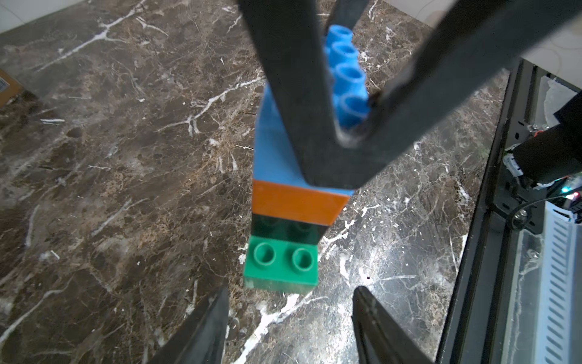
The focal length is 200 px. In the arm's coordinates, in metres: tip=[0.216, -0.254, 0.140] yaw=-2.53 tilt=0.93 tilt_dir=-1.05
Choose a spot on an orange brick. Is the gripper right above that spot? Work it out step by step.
Orange brick: pixel (296, 202)
Going straight down, the gripper lands at: (288, 297)
Gap right in the image ≈ -0.003 m
Gap up in the image ≈ 0.029 m
Image right, in the arm's axes = (cos(yaw), sin(yaw)) = (cos(-2.53), sin(-2.53)) = (-0.819, -0.574)
Image up, in the arm's axes = (-sin(yaw), cos(yaw)) = (0.574, -0.819)
Move = gap right · image right + gap up · image up = -0.003 · (-0.819, -0.574) + 0.029 · (0.574, -0.819) = (0.019, -0.022) m
New position = tip + move = (0.216, -0.254) + (0.019, -0.022) = (0.235, -0.276) m
Distance to move = √(0.019² + (-0.022)²) = 0.029 m
Lined up (within 0.02 m)? 0.029 ≥ 0.02, so no
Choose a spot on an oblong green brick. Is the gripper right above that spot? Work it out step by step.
Oblong green brick: pixel (281, 267)
Going straight down, the gripper lands at: (288, 297)
Gap right in the image ≈ -0.006 m
Gap up in the image ≈ 0.011 m
Image right, in the arm's axes = (cos(yaw), sin(yaw)) = (cos(-2.53), sin(-2.53)) = (-0.819, -0.574)
Image up, in the arm's axes = (-sin(yaw), cos(yaw)) = (0.574, -0.819)
Move = gap right · image right + gap up · image up = -0.006 · (-0.819, -0.574) + 0.011 · (0.574, -0.819) = (0.011, -0.006) m
New position = tip + move = (0.216, -0.254) + (0.011, -0.006) = (0.227, -0.260) m
Distance to move = √(0.011² + (-0.006)²) = 0.013 m
Lined up (within 0.02 m)? 0.013 < 0.02, so yes
